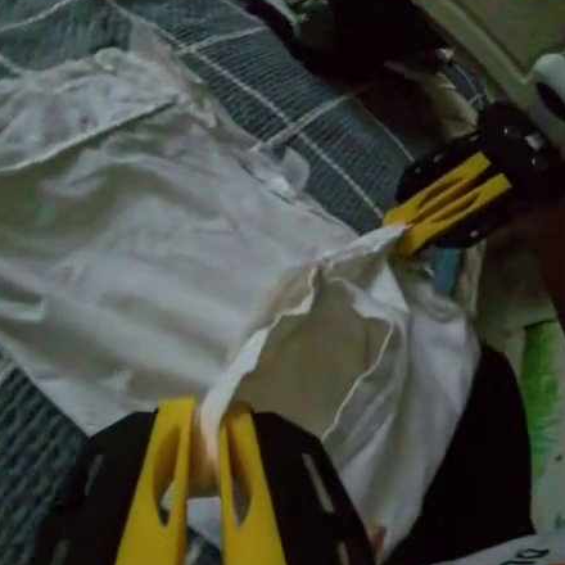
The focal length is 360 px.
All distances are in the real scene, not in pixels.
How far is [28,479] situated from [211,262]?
0.195 meters

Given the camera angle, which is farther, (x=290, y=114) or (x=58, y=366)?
(x=290, y=114)

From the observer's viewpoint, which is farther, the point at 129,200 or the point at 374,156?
the point at 374,156

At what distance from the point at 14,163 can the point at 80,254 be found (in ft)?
0.313

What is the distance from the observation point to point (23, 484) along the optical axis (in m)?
0.150

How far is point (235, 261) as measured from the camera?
11.01 inches

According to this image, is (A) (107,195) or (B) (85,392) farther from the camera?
(A) (107,195)

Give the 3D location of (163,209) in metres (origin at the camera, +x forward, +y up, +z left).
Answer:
(0.272, 0.059, 0.087)

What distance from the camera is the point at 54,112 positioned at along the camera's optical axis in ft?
0.847

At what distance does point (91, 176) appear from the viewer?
0.826ft

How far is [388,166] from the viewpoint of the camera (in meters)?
0.521

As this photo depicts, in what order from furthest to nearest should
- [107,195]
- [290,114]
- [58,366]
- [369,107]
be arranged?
[369,107] → [290,114] → [107,195] → [58,366]

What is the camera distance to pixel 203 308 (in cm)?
25.4

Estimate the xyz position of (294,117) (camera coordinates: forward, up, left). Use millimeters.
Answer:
(449, 206, -22)

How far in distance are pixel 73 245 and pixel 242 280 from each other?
0.406 feet

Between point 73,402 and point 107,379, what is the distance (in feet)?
0.086

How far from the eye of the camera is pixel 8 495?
142 millimetres

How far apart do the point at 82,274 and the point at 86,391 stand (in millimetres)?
80

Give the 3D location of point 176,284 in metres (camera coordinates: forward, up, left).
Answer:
(0.253, 0.000, 0.074)

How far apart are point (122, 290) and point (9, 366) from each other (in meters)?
0.090

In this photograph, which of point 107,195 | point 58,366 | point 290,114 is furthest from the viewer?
point 290,114

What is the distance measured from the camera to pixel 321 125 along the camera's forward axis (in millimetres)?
472

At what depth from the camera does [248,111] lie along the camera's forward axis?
41.2 centimetres
